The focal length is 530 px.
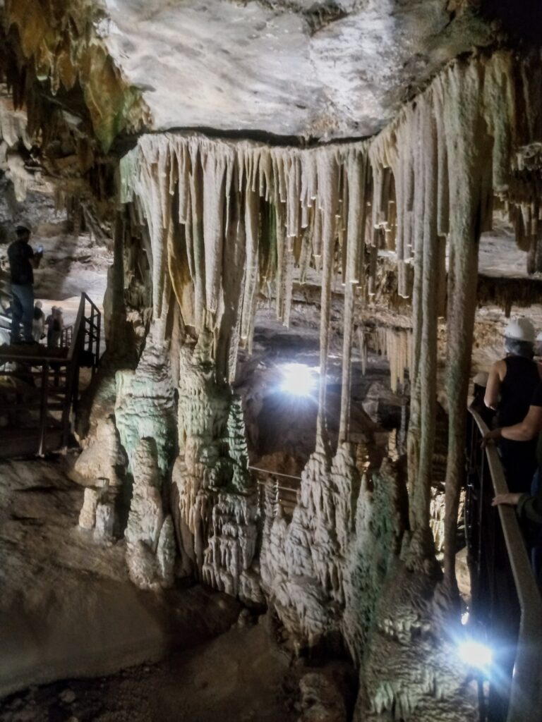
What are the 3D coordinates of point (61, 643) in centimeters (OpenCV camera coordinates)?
(-188, 253, 474)

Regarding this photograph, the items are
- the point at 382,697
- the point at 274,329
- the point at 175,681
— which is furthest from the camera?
the point at 274,329

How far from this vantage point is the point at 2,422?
665 centimetres

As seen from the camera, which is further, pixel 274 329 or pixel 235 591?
pixel 274 329

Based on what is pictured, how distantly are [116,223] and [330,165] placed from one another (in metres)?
3.27

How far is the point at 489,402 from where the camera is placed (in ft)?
11.5

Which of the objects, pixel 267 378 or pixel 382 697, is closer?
pixel 382 697

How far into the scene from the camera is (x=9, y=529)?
557 centimetres

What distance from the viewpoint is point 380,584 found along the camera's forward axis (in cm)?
416

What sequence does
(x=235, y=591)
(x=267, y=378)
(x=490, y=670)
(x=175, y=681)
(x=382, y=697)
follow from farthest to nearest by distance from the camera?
1. (x=267, y=378)
2. (x=235, y=591)
3. (x=175, y=681)
4. (x=382, y=697)
5. (x=490, y=670)

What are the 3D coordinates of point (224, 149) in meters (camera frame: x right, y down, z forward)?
(-0.45, -2.06, 5.13)

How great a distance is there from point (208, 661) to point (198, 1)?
533cm

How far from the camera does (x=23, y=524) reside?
5711 millimetres

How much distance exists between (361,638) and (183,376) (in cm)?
318

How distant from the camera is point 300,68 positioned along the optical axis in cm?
383

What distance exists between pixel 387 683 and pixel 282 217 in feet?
13.8

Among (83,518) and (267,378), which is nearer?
(83,518)

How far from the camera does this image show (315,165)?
4.93 m

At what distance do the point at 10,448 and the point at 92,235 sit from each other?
3832mm

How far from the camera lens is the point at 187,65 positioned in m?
3.99

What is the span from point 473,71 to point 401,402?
11088mm

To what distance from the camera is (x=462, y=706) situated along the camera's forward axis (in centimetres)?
333

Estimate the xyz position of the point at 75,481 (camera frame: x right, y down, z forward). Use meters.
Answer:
(-2.47, 1.53, 6.69)
